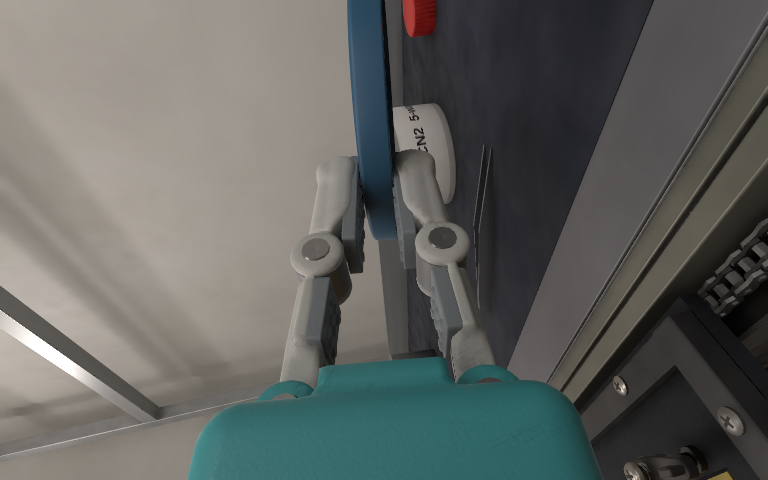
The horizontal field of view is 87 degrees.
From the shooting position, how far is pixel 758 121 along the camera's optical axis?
9.0cm

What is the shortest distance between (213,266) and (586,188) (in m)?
0.674

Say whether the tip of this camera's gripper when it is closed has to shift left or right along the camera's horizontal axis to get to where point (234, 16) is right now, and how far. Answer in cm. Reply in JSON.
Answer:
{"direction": "left", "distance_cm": 16.0}

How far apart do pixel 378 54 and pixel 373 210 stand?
43mm

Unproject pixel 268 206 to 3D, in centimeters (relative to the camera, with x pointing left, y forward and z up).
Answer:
(18.2, 63.8, 5.3)

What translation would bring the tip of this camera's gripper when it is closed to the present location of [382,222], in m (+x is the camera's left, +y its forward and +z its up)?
(-0.001, 0.008, -0.007)

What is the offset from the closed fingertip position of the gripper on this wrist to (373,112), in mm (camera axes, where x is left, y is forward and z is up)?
(1, -15, 20)

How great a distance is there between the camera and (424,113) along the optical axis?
0.303 metres

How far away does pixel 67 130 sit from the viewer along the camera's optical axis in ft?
1.601

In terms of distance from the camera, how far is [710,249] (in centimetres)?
11.4

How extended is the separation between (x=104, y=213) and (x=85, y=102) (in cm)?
17.6

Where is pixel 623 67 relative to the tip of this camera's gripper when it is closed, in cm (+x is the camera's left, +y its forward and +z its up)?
(-7.5, 0.4, 4.0)

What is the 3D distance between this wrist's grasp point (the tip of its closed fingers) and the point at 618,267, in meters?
0.093

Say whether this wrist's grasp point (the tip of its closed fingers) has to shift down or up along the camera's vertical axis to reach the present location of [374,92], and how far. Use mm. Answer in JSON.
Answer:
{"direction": "up", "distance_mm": 25}

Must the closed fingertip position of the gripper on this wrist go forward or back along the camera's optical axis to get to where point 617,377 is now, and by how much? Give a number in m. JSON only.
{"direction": "forward", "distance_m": 0.035}

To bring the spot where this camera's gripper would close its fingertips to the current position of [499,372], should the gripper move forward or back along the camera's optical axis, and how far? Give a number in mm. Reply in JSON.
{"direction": "back", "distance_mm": 47}

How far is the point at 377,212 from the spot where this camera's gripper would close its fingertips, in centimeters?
0.5

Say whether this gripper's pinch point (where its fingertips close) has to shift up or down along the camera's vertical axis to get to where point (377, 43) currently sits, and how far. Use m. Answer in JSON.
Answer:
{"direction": "up", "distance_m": 0.037}

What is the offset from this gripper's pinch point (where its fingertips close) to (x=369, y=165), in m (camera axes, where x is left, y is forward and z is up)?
(0.002, -0.009, 0.008)

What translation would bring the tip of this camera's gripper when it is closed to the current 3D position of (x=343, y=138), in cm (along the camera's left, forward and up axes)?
(5.6, 45.7, 13.2)
